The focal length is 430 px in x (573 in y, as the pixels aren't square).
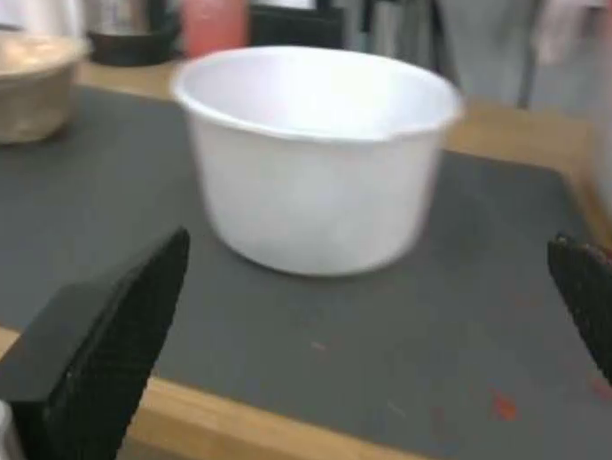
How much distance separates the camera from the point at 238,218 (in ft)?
1.049

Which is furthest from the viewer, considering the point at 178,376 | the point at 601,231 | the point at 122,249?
the point at 601,231

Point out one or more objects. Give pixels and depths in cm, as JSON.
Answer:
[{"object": "white bowl", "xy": [317, 162], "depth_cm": 27.2}]

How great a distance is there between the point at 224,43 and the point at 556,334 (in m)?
0.403

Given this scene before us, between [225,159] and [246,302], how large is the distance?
0.075m

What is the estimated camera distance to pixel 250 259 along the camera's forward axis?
0.334 m

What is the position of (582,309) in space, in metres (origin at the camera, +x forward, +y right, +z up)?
(0.101, 0.068, -0.015)

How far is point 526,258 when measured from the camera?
0.357m

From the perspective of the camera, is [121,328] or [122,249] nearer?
[121,328]

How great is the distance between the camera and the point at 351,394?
241mm

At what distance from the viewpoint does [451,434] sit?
0.221 m

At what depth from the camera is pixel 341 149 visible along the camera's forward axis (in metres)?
0.267

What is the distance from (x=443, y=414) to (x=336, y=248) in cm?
11.6

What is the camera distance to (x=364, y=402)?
0.237 meters

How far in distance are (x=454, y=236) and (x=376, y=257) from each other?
9.6 centimetres

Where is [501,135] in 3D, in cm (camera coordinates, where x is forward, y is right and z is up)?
(61.0, 28.3, 10.3)

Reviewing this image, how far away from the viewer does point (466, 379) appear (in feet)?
0.823

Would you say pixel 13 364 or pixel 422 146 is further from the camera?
pixel 422 146
